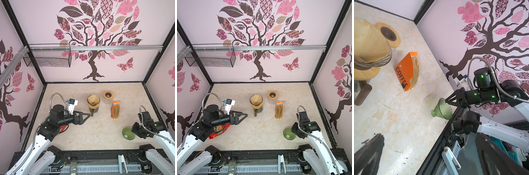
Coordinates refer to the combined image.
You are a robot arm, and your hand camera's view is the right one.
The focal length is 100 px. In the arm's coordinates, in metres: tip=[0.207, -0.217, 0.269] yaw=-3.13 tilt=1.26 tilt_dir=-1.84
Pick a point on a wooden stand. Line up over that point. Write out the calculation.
Wooden stand: at (355, 73)
Going straight down, the gripper lands at: (360, 159)
Error right in the image ≈ -0.090 m
Error up in the image ≈ 0.140 m
Image right, in the arm's axes = (cos(yaw), sin(yaw)) = (cos(-3.13), sin(-3.13)) = (-1.000, -0.012)
Image up, in the arm's axes = (-sin(yaw), cos(yaw)) = (0.012, -1.000)
Move = error right · image right + error up · image up = -0.090 · (-1.000, -0.012) + 0.140 · (0.012, -1.000) = (0.092, -0.139) m
Target = tip + move = (0.207, -0.217) + (0.092, -0.139) = (0.299, -0.356) m
Length of the move = √(0.092² + (-0.139)²) = 0.167 m
Lined up to begin with (within 0.02 m)? 0.167 ≥ 0.02, so no
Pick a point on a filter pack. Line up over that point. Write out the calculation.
Filter pack: at (405, 71)
Going straight down, the gripper lands at: (360, 159)
Error right in the image ≈ 0.047 m
Error up in the image ≈ 0.275 m
Image right, in the arm's axes = (cos(yaw), sin(yaw)) = (cos(-3.13), sin(-3.13)) = (-1.000, -0.012)
Image up, in the arm's axes = (-sin(yaw), cos(yaw)) = (0.012, -1.000)
Move = error right · image right + error up · image up = 0.047 · (-1.000, -0.012) + 0.275 · (0.012, -1.000) = (-0.044, -0.276) m
Target = tip + move = (0.207, -0.217) + (-0.044, -0.276) = (0.163, -0.493) m
Length of the move = √((-0.044)² + (-0.276)²) = 0.279 m
Lined up to begin with (within 0.02 m)? 0.279 ≥ 0.02, so no
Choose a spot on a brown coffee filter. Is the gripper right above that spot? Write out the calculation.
Brown coffee filter: at (363, 41)
Going straight down, the gripper lands at: (360, 159)
Error right in the image ≈ -0.106 m (measured parallel to the ground, though from here the point appears right of the landing spot)
Error up in the image ≈ 0.200 m
Image right, in the arm's axes = (cos(yaw), sin(yaw)) = (cos(-3.13), sin(-3.13)) = (-1.000, -0.012)
Image up, in the arm's axes = (-sin(yaw), cos(yaw)) = (0.012, -1.000)
Move = error right · image right + error up · image up = -0.106 · (-1.000, -0.012) + 0.200 · (0.012, -1.000) = (0.108, -0.199) m
Target = tip + move = (0.207, -0.217) + (0.108, -0.199) = (0.315, -0.416) m
Length of the move = √(0.108² + (-0.199)²) = 0.226 m
Lined up (within 0.02 m)? 0.226 ≥ 0.02, so no
